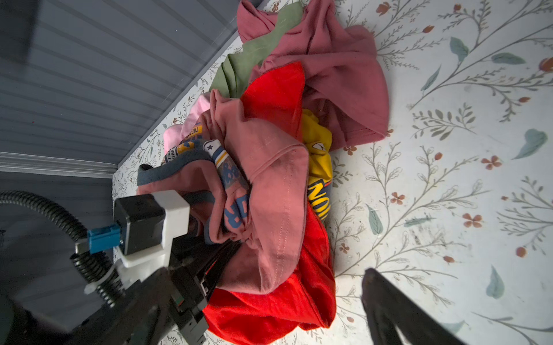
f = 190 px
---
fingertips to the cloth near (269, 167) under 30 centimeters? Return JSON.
{"result": true}
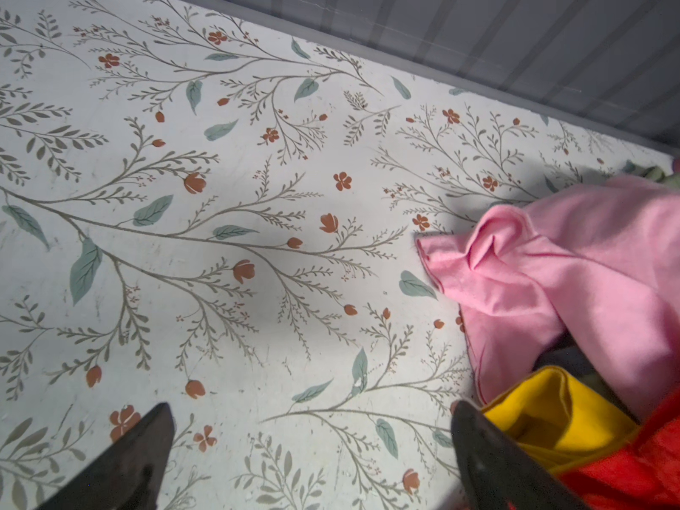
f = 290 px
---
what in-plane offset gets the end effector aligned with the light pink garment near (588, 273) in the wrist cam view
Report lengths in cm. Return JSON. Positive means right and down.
{"right_cm": 16.4, "down_cm": -0.4}
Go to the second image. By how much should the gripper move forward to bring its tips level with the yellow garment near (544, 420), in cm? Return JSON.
{"result_cm": 5.3}
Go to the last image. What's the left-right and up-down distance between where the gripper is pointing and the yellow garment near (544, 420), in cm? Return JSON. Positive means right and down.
{"right_cm": 14.7, "down_cm": 7.9}
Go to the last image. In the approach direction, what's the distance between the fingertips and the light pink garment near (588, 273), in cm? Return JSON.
{"result_cm": 8.1}
